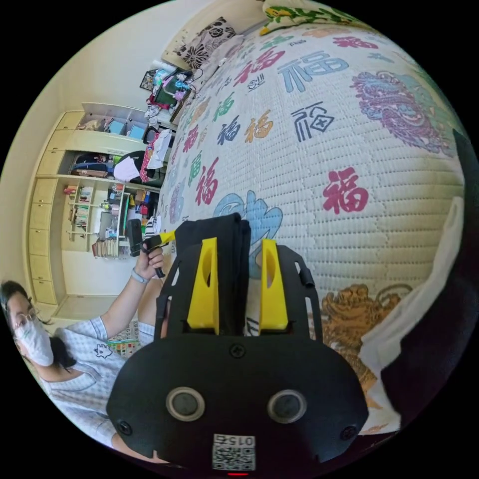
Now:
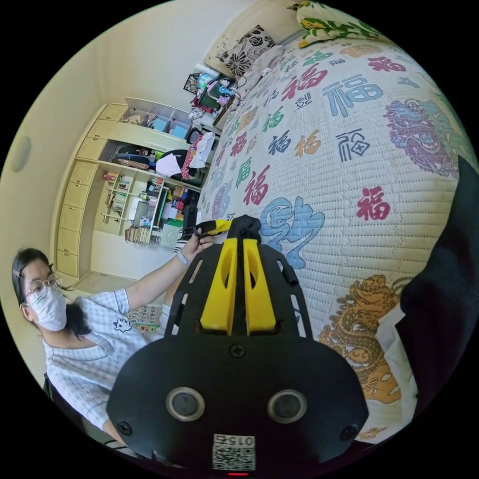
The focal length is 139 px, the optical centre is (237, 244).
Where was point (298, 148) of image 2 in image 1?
[248, 133]
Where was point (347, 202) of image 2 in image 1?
[309, 192]
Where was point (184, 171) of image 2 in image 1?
[142, 174]
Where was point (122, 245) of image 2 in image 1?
[92, 262]
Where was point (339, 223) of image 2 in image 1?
[302, 220]
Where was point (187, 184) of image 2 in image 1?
[149, 186]
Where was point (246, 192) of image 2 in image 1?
[197, 191]
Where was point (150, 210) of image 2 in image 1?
[114, 220]
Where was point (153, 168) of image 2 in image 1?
[112, 175]
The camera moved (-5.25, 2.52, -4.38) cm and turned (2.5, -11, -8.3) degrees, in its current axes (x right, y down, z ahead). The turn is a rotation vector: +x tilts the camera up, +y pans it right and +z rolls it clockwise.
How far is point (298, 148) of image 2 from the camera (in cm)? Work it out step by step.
In image 1: (248, 133)
Lens distortion: too large to triangulate
Depth by eye: about 29.2 cm
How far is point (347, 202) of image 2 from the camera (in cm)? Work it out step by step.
In image 1: (309, 192)
Lens distortion: too large to triangulate
Depth by eye: about 18.7 cm
